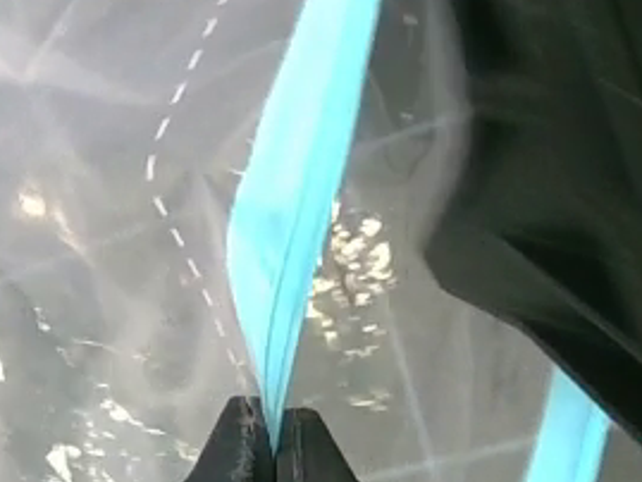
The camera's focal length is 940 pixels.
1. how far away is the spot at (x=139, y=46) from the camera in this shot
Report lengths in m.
~0.343 meters
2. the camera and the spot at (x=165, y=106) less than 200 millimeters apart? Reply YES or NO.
NO
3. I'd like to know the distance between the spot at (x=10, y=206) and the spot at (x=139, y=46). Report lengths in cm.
~8.3 centimeters
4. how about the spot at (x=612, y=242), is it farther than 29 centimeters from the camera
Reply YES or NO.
NO
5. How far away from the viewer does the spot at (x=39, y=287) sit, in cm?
~36.3 centimeters
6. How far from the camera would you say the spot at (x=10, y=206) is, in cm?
~36.6 centimeters
